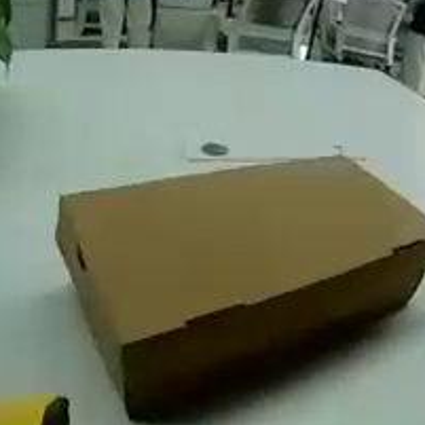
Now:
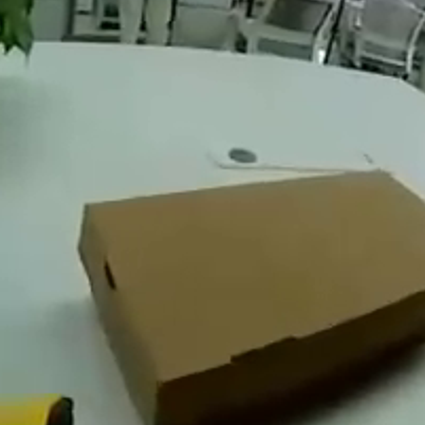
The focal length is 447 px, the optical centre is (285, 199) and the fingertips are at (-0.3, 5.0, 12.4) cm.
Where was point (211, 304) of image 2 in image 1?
[172, 277]
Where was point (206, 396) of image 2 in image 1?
[170, 360]
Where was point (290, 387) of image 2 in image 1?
[252, 352]
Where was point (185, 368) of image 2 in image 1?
[144, 332]
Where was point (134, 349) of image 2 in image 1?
[103, 322]
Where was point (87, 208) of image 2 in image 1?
[62, 199]
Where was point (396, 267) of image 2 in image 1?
[352, 242]
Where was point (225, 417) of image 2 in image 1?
[192, 382]
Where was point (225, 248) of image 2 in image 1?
[187, 229]
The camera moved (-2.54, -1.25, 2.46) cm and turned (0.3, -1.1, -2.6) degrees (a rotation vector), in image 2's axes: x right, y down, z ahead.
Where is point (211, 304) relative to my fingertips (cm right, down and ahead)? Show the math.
In image 1: (172, 277)
Lens distortion: too large to triangulate
Depth by eye ≈ 24.8 cm
Right of the camera ≈ -4.2 cm
Down from the camera ≈ 6.0 cm
Offset = (right, down, depth) − fingertips = (-4.2, 6.0, 24.8) − (-0.3, 5.0, 12.4) = (-3.9, 1.0, 12.4) cm
Between the fingers? no
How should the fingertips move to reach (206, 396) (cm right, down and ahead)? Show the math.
In image 1: (170, 360)
Lens distortion: too large to triangulate
Depth by eye ≈ 22.5 cm
Right of the camera ≈ -4.3 cm
Down from the camera ≈ 10.8 cm
Offset = (right, down, depth) − fingertips = (-4.3, 10.8, 22.5) − (-0.3, 5.0, 12.4) = (-4.0, 5.8, 10.1) cm
Between the fingers? no
